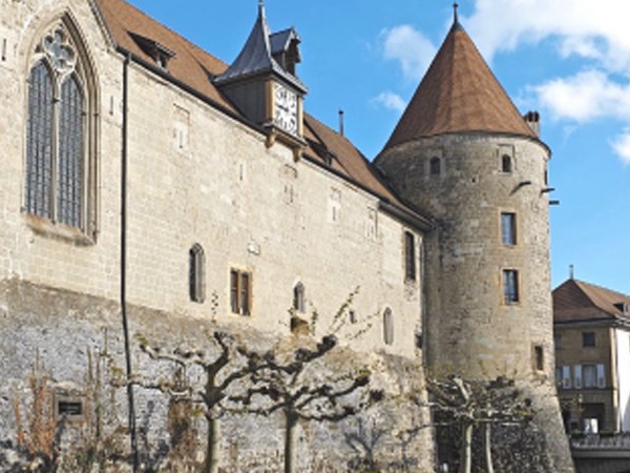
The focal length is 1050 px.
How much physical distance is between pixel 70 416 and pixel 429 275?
2046 cm

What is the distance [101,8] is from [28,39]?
3520 millimetres

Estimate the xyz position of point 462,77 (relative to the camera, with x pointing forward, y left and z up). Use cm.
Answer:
(4026, -558, 603)

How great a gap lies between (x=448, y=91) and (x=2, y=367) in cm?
2552

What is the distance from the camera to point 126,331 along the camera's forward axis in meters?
21.1

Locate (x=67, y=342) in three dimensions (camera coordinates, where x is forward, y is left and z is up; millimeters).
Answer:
(19277, 4575, -1956)

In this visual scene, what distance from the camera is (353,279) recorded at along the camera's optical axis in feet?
106

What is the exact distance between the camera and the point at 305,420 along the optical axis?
2837 centimetres

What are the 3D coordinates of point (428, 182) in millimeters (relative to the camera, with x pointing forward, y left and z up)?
(38308, -4101, 1954)

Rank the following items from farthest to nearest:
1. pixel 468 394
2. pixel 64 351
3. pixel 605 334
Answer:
pixel 605 334 → pixel 468 394 → pixel 64 351

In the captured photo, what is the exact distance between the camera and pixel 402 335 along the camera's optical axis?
116 feet

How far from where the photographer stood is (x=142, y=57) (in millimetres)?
23419

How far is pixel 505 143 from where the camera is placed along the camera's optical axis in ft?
125

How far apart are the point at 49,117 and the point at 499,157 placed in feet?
69.9

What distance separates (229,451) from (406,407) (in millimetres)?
11915

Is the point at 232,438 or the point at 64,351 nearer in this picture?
the point at 64,351

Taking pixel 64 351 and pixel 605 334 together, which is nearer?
pixel 64 351

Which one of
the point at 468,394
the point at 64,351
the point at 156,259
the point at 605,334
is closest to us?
the point at 64,351

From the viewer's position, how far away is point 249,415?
25250 mm

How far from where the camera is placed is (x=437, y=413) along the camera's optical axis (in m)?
36.7

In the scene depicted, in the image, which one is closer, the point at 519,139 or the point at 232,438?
the point at 232,438

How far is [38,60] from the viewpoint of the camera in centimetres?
1989

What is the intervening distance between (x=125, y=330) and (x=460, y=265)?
18379mm
